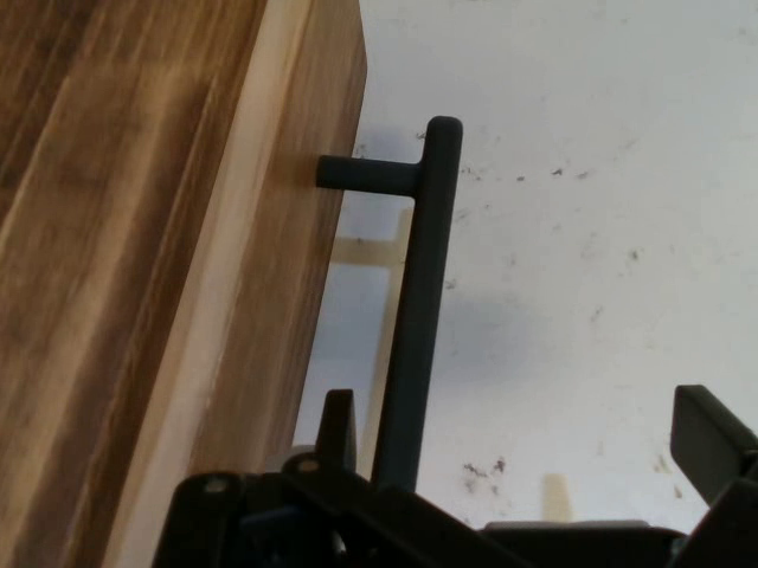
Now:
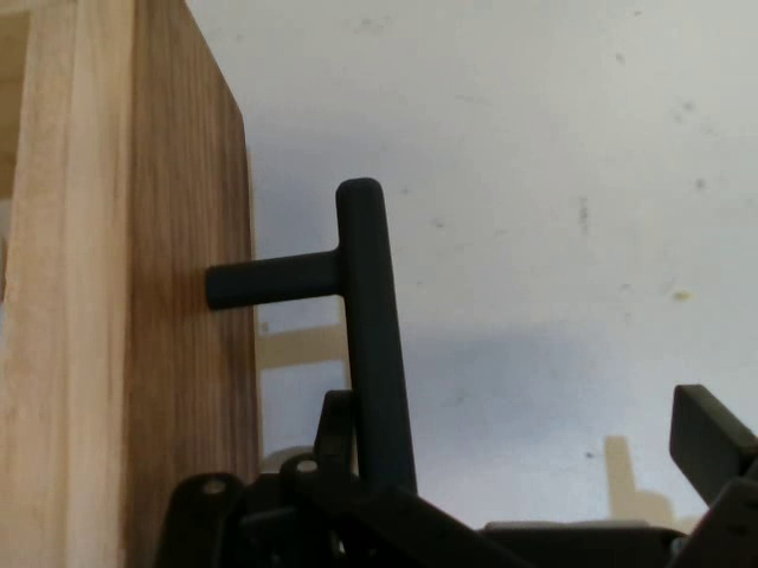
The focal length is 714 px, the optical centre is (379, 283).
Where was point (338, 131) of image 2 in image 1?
[713, 109]
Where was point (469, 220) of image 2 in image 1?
out of view
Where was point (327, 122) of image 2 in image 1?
[704, 99]
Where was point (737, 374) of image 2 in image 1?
out of view
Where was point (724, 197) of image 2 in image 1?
out of view
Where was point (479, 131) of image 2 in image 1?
out of view
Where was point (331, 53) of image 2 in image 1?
[711, 46]
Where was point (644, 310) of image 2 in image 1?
out of view
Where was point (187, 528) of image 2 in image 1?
on the gripper
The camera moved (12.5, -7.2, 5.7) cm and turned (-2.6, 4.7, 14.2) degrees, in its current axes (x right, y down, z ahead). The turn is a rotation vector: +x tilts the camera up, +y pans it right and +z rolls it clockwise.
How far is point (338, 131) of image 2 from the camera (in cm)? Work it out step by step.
In image 1: (713, 109)
Lens distortion: small
Without the rotation = (713, 109) rotated by (2.6, -4.7, -14.2) degrees = (594, 12)
Shift in x = 594 - 338 = 256 px
Pixels from centre = 594 - 379 = 215 px
Depth = (focal length × move right - pixels from centre × move ahead) / shift = (714 × 12.5 - 215 × 5.7) / 256 = (8925 - 1225.5) / 256 = 7699.5 / 256 = 30.1 cm
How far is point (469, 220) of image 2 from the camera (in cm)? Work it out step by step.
In image 1: out of view, so can't triangulate
Depth ≈ 28.2 cm
